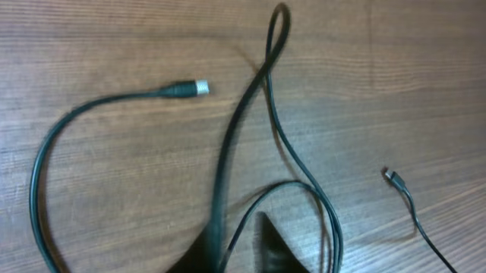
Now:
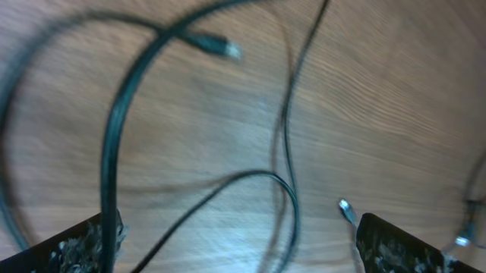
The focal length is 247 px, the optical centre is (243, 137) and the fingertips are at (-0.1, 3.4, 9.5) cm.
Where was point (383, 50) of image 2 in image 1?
[358, 18]
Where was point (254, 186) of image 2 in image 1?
[278, 197]
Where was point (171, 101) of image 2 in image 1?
[169, 150]
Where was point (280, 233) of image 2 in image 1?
[326, 231]
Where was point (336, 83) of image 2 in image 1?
[320, 70]
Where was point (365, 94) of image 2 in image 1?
[357, 67]
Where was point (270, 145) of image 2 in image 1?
[278, 153]
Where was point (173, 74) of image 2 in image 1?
[161, 128]
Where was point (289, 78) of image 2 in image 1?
[266, 86]
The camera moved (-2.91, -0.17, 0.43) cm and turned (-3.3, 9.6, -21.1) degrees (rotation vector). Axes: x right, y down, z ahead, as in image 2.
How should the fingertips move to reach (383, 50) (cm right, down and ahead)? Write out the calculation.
In image 1: (358, 18)
Lens distortion: small
With the camera's turn undone = (358, 18) rotated by (3.3, -9.6, 21.1) degrees = (349, 50)
Shift in x = 349 − 383 = -34 px
Pixels from centre = 349 − 243 = 106 px
Depth = (focal length × move right − pixels from centre × move ahead) ÷ shift = (247 × (-2.91) − 106 × 0.43) ÷ (-34) = (-718.77 − 45.58) ÷ (-34) = -764.35 ÷ (-34) = 22.5 cm
Right of the camera ≈ 12.9 cm
Down from the camera ≈ -8.0 cm
Offset = (right, down, depth) − fingertips = (12.9, -8.0, 22.5) − (-0.1, 3.4, 9.5) = (13.0, -11.4, 13.0) cm
Would closing now pinch that exact spot? no
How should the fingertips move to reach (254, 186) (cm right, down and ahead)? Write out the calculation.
In image 1: (278, 197)
Lens distortion: small
With the camera's turn undone = (278, 197) rotated by (3.3, -9.6, 21.1) degrees = (216, 183)
Shift in x = 216 − 254 = -38 px
Pixels from centre = 216 − 243 = -27 px
Depth = (focal length × move right − pixels from centre × move ahead) ÷ shift = (247 × (-2.91) − (-27) × 0.43) ÷ (-38) = (-718.77 − (-11.61)) ÷ (-38) = -707.16 ÷ (-38) = 18.6 cm
Right of the camera = (x − centre x) × depth ÷ focal length = (254 − 243) × 18.6 ÷ 247 = 0.8 cm
Down from the camera = (y − centre y) × depth ÷ focal length = (186 − 137) × 18.6 ÷ 247 = 3.7 cm
Offset = (right, down, depth) − fingertips = (0.8, 3.7, 18.6) − (-0.1, 3.4, 9.5) = (0.9, 0.3, 9.1) cm
Would closing now pinch that exact spot? no
